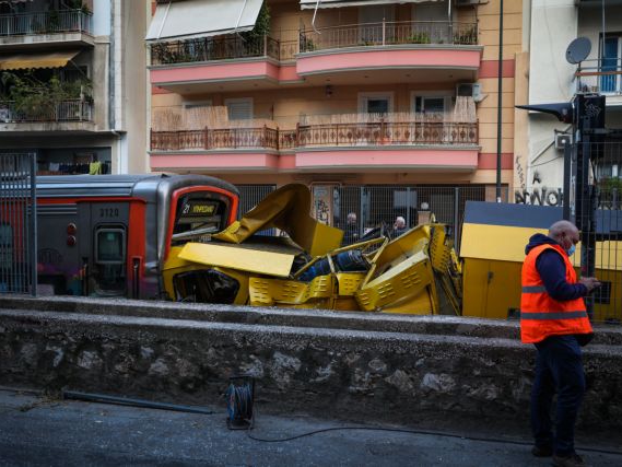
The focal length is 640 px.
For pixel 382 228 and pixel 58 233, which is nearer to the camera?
pixel 58 233

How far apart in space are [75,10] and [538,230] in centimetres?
2200

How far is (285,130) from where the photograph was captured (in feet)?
75.3

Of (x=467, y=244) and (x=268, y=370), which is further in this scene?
(x=467, y=244)

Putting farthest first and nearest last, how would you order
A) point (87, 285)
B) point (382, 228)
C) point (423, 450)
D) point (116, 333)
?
point (382, 228), point (87, 285), point (116, 333), point (423, 450)

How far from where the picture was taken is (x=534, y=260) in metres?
4.36

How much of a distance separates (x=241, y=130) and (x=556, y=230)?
1853cm

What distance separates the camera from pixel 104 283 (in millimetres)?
8093

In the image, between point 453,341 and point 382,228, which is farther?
point 382,228

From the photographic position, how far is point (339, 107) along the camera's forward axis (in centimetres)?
2283

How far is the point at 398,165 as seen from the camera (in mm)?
20337

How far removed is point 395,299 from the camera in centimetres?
656

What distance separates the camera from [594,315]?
5381 mm

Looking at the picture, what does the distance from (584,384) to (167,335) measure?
3202 millimetres

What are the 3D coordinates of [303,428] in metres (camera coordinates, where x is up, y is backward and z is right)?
(-1.50, -4.95, -0.06)

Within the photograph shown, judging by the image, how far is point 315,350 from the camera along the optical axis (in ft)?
16.7

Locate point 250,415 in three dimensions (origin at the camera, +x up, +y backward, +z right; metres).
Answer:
(-1.40, -4.96, -0.46)

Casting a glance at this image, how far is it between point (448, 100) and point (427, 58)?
2134mm

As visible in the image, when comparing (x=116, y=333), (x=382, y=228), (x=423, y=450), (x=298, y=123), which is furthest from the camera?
(x=298, y=123)

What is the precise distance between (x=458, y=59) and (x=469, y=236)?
14.9m

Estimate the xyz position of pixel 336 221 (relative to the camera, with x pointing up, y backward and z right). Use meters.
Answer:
(0.31, -16.75, 0.65)

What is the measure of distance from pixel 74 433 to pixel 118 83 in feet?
70.6

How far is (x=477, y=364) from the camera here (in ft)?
15.7
